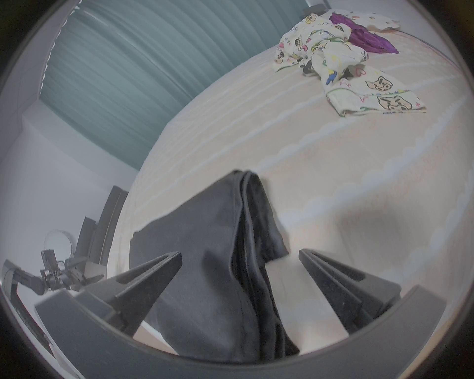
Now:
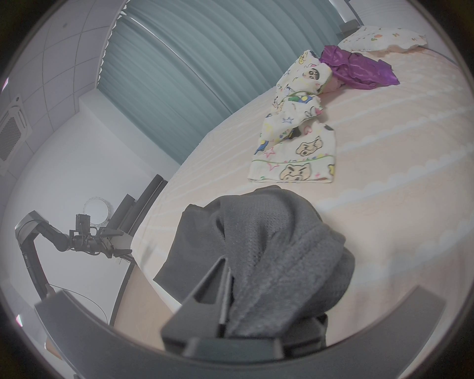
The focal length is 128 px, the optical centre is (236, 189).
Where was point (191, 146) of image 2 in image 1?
[149, 145]
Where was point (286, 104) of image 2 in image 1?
[331, 44]
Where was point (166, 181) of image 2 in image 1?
[126, 191]
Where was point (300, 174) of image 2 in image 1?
[401, 104]
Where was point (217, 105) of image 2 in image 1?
[175, 92]
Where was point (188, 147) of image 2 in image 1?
[145, 147]
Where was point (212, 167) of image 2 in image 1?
[214, 133]
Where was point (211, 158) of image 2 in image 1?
[200, 129]
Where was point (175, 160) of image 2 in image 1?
[132, 165]
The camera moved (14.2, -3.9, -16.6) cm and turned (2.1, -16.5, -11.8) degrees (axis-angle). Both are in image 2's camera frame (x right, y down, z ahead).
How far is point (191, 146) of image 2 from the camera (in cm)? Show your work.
In image 1: (149, 145)
Lens distortion: too large to triangulate
Estimated depth ≈ 213.4 cm
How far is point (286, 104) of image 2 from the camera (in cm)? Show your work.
In image 1: (331, 44)
Lens distortion: too large to triangulate
Estimated depth ≈ 21.8 cm
